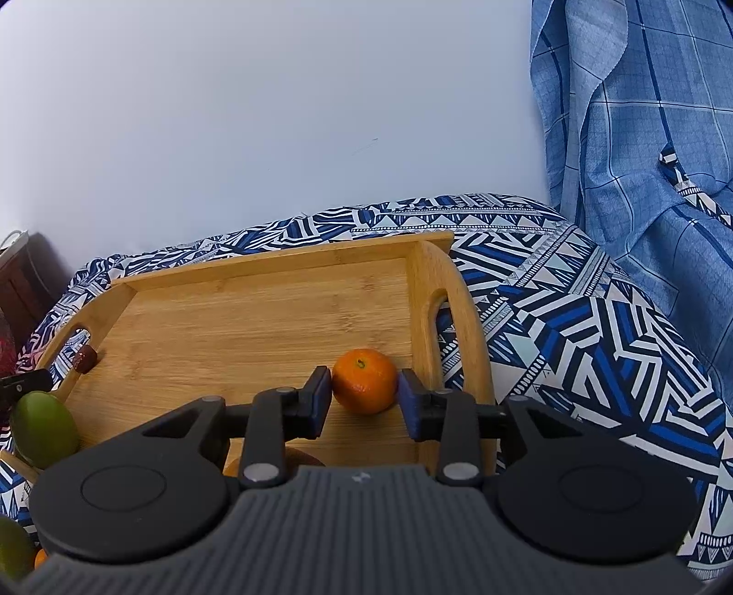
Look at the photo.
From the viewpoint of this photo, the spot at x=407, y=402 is 11.0 centimetres away.
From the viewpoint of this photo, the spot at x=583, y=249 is 29.9 centimetres away.
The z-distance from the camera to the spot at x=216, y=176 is 44.7 centimetres.
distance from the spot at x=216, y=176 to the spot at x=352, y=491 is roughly 49.1 centimetres
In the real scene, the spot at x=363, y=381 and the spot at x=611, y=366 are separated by 16.8 centimetres, point to point.
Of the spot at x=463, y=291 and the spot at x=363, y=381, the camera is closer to the spot at x=363, y=381.
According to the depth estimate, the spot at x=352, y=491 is 5.2 centimetres from the camera.
